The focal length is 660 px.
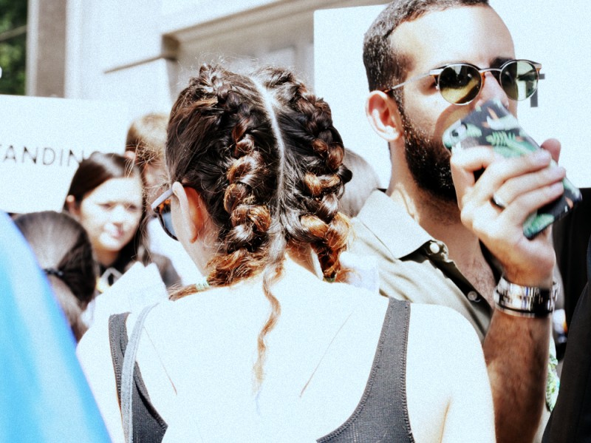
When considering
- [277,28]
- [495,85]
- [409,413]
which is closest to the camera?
[409,413]

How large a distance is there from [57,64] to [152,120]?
392cm

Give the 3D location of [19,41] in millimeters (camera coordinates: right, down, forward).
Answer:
(-6604, -4297, 15703)

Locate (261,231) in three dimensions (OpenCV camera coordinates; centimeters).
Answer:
(-6, 2, 119)

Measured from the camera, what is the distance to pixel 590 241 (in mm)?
1113

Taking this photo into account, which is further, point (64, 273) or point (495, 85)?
point (64, 273)

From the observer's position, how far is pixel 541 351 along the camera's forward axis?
4.99 ft

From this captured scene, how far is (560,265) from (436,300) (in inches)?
30.1

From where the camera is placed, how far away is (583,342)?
3.88ft

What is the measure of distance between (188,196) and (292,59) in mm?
1663

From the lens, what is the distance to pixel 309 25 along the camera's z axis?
109 inches

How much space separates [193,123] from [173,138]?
0.27 ft

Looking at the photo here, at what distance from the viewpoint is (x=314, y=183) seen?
1241 mm

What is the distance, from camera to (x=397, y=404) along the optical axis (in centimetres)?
103

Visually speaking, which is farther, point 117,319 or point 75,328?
point 75,328

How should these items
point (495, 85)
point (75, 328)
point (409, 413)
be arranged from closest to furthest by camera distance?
point (409, 413) < point (495, 85) < point (75, 328)

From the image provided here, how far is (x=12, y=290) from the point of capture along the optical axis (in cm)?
61

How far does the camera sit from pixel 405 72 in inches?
70.4

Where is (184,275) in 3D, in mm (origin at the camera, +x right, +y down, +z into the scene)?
(-424, 206, 2502)

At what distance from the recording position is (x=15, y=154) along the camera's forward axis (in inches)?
94.5

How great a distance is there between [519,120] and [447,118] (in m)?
0.23

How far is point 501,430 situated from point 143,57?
2682 mm

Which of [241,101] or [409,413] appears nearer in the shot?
[409,413]
